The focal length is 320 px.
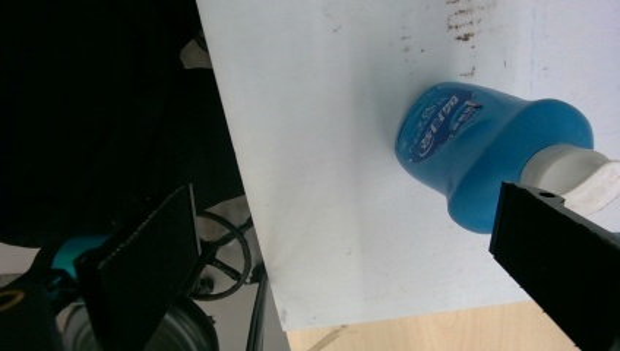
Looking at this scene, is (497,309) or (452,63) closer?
(452,63)

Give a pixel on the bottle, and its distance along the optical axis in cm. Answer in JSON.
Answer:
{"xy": [474, 157], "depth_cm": 17.6}

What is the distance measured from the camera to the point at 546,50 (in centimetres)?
29.5

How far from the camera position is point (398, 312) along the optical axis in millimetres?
385

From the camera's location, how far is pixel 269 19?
29.3cm

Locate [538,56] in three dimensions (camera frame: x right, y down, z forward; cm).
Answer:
(21.6, -11.2, 29.7)

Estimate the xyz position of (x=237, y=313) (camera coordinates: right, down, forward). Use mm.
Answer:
(-282, 545, 1243)

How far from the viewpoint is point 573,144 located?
0.150m

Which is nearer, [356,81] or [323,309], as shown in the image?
[356,81]

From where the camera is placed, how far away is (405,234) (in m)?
0.354

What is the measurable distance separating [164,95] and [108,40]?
3.11 inches

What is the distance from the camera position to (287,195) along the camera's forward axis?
1.124 feet

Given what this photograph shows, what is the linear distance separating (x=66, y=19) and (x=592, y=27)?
507 mm

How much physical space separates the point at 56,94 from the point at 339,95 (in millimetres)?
293

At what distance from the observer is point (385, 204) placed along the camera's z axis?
1.127ft

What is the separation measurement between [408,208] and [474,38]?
17.7 cm

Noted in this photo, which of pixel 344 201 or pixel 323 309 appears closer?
pixel 344 201

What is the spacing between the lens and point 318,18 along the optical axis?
291 mm
